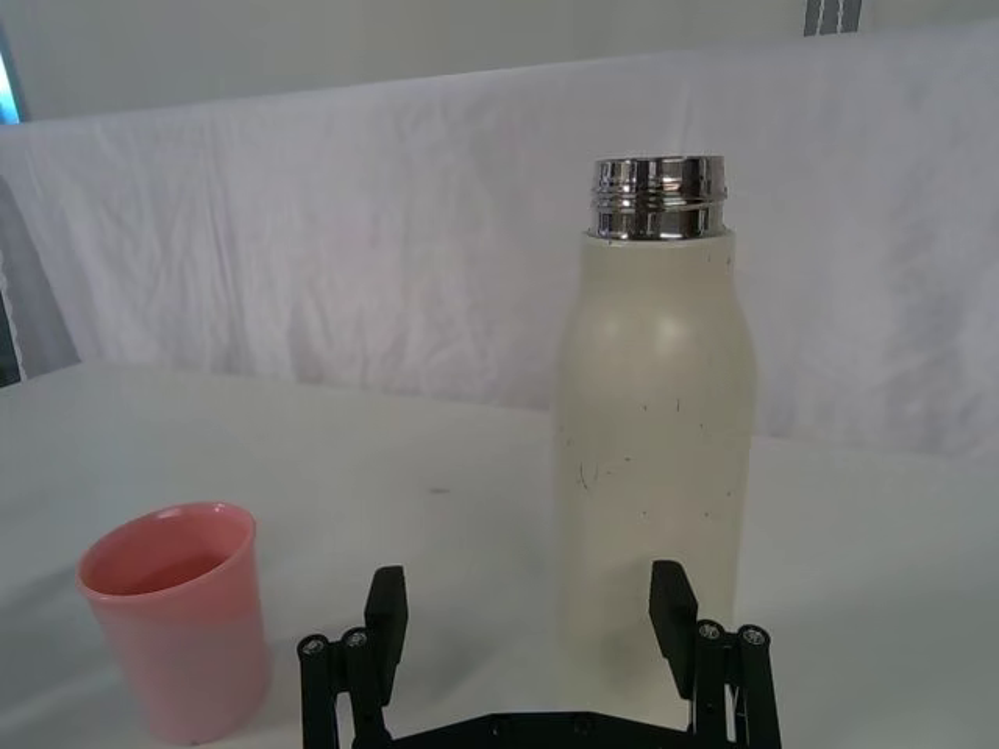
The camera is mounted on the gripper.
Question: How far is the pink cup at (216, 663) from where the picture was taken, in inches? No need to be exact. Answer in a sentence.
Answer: The distance from the camera to the pink cup at (216, 663) is 10 inches.

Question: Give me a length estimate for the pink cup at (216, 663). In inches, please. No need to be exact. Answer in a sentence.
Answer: The estimate for the length of the pink cup at (216, 663) is 4 inches.

